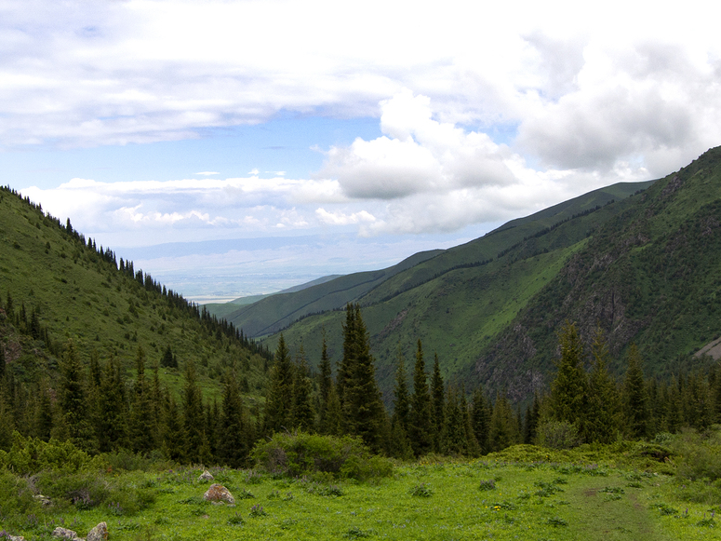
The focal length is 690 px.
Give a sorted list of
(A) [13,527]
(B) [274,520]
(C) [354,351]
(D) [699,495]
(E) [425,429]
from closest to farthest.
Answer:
1. (A) [13,527]
2. (B) [274,520]
3. (D) [699,495]
4. (C) [354,351]
5. (E) [425,429]

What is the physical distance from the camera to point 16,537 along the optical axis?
1976 cm

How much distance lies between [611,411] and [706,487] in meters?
35.6

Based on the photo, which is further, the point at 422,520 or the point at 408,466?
the point at 408,466

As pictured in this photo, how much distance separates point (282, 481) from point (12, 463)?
12219mm

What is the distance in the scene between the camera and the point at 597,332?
73.7m

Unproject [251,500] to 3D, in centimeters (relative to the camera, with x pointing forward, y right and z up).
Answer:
(2784, -458, -947)

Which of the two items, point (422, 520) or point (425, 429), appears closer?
point (422, 520)

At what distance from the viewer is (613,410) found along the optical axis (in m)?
67.4

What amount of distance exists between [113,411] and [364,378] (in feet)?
71.6

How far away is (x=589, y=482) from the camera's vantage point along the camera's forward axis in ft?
118

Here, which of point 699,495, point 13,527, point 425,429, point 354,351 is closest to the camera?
point 13,527

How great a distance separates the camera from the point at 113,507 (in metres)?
24.1

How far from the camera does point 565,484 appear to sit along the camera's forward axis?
34.6 meters

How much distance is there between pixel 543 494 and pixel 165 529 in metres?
16.5

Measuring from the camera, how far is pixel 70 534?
2065cm

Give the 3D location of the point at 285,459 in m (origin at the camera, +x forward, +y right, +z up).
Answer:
(35.54, -4.08, -9.89)

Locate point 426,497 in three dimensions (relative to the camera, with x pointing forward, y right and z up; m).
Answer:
(30.50, 2.71, -9.96)

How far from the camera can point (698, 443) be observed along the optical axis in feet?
149

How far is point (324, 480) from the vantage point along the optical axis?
33.8m

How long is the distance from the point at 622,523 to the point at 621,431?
50996 millimetres

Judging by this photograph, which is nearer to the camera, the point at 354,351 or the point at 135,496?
the point at 135,496

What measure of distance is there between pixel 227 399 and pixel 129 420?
35.9 ft
